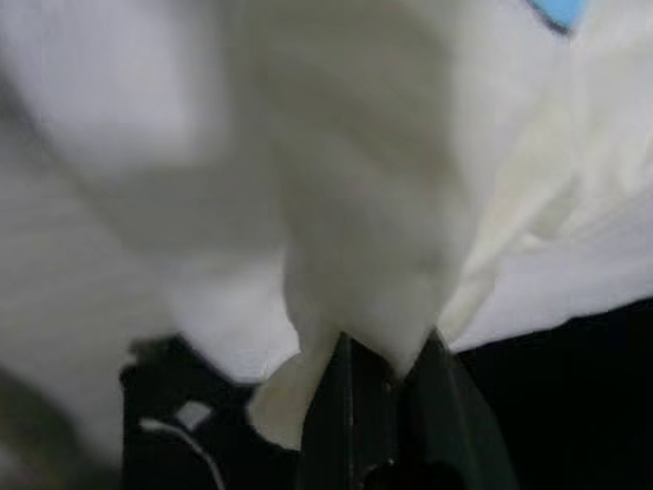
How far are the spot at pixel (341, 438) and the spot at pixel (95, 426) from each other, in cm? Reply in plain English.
Measured point to point, the spot at pixel (341, 438) and the spot at pixel (95, 426) are 99.0 centimeters apart.
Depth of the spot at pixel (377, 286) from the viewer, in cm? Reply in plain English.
The z-distance from the camera to the spot at pixel (377, 286) is 7.7 centimeters.
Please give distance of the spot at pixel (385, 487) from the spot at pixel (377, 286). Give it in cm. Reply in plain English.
The estimated distance from the spot at pixel (377, 286) to the spot at pixel (385, 487) is 2.9 centimeters.
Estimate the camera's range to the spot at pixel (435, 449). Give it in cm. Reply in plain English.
The picture puts the spot at pixel (435, 449) at a depth of 6.5 centimeters.
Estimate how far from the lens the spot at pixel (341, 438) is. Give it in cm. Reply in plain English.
The camera sees the spot at pixel (341, 438) at a depth of 6.6 centimeters.
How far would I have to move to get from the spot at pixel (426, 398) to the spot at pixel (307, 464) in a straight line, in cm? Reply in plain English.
The estimated distance from the spot at pixel (307, 464) to the spot at pixel (426, 398) is 2.0 centimeters.
